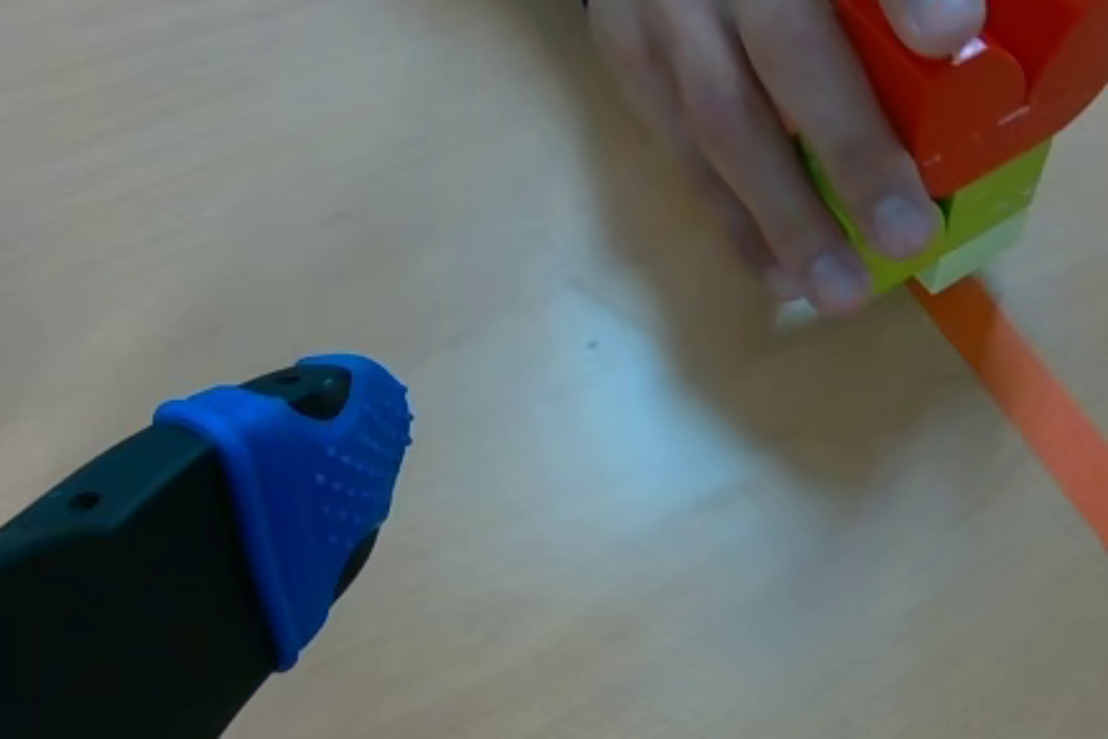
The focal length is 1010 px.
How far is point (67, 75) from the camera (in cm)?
31.0
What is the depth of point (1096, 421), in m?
0.273
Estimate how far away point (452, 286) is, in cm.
28.3
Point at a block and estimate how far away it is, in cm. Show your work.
Pixel: (992, 243)
Endpoints: (923, 285), (1022, 227)
Size in the image = √((1022 - 923)² + (285 - 227)²) = 115 px
True size ≈ 3.2 cm
Depth = focal length · true size / size in the image = 1010 · 3.2 / 115 = 28.1 cm
